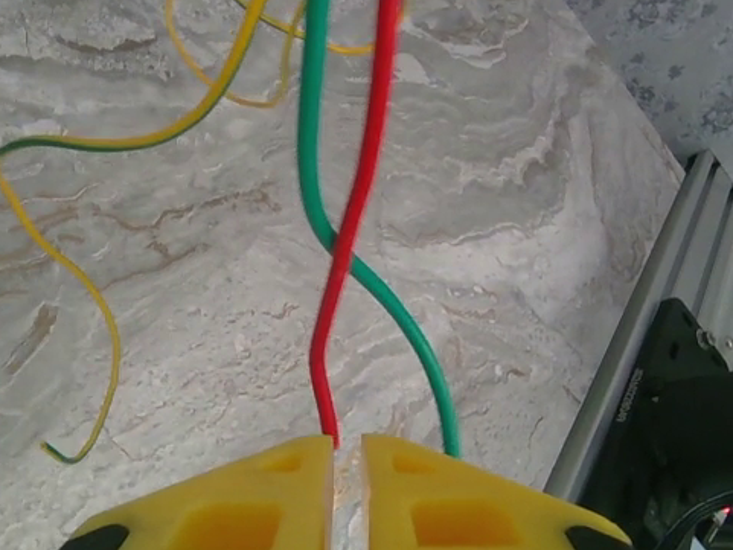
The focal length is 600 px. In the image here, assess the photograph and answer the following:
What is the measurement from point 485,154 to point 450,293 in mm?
99

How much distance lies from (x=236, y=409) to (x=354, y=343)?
60 mm

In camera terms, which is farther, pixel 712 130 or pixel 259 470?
pixel 712 130

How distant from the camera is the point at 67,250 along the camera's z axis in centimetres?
19.5

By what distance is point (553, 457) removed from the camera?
0.30 meters

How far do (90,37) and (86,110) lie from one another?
33 mm

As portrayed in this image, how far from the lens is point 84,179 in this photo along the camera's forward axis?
0.20 metres

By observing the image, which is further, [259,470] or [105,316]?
[105,316]

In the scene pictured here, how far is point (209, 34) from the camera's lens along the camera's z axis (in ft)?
0.84

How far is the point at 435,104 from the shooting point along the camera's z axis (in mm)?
336

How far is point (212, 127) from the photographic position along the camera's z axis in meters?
0.24

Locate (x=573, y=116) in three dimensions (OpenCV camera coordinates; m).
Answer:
(0.147, -0.113, 0.425)

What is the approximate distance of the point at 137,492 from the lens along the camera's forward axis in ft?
0.61

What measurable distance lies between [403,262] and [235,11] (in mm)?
141

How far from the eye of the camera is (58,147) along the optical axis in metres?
0.20

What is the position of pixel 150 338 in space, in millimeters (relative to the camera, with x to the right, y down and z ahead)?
(-74, 22, 203)
